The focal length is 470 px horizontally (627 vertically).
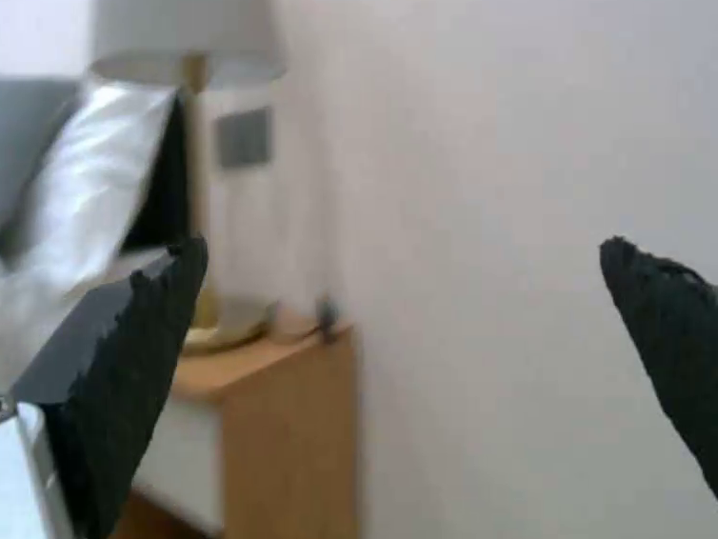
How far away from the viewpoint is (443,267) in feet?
2.63

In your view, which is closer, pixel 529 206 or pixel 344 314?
pixel 529 206

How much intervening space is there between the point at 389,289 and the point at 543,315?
27.4 centimetres

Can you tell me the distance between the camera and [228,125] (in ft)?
3.59

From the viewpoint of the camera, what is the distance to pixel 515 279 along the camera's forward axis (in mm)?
732

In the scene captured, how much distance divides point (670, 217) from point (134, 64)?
2.640ft

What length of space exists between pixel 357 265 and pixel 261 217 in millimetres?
274

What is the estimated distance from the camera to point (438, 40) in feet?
2.54

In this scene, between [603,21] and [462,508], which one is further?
[462,508]

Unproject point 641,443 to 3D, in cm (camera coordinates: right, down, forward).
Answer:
(39.2, 18.1, 64.9)

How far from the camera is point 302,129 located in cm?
96.2

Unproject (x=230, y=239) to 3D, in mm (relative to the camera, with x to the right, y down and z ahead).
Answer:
(-305, -54, 1113)

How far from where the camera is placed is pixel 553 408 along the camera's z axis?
0.71 meters

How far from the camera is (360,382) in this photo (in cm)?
91.0

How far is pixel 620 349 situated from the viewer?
0.65 meters

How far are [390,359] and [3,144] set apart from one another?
84.5 centimetres

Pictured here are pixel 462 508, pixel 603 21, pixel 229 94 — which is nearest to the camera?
pixel 603 21

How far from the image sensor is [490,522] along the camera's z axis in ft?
2.58

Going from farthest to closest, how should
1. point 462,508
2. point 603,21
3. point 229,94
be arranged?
point 229,94, point 462,508, point 603,21

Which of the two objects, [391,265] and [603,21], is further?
[391,265]

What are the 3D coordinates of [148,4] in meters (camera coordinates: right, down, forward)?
(-0.301, -0.285, 0.658)

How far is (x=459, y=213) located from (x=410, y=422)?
30.1 cm

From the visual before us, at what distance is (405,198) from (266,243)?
36.4cm
